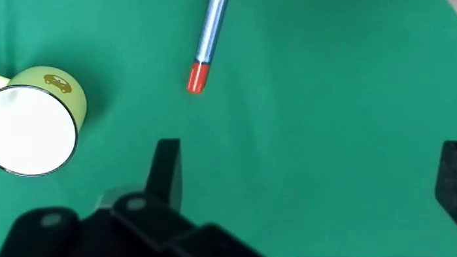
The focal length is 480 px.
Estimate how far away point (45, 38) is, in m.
0.511
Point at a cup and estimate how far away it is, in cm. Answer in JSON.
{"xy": [33, 111], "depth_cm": 45.1}
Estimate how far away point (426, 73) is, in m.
0.567
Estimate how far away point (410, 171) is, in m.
0.612
